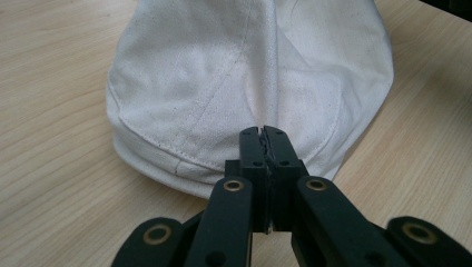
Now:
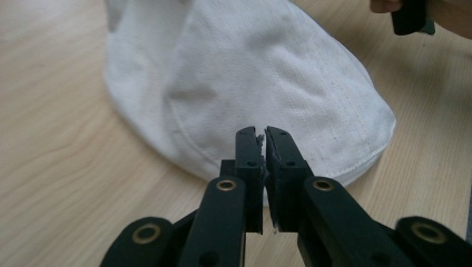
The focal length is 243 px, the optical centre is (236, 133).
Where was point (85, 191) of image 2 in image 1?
hidden
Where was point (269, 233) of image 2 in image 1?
hidden
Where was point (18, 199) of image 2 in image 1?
[77, 121]
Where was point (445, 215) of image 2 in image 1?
out of view
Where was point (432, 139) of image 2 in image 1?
out of view
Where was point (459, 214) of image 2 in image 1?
out of view
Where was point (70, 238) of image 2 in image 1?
[118, 161]
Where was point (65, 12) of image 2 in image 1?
out of view
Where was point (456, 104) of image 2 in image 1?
out of view
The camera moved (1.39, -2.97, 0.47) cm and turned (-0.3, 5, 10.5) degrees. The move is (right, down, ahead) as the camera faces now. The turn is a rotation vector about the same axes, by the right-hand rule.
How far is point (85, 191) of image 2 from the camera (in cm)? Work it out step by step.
Same point in image 1: hidden, so can't triangulate
Depth by eye: about 15.5 cm
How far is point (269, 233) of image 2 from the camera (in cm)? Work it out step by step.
Same point in image 1: hidden, so can't triangulate
Depth by eye: about 14.4 cm
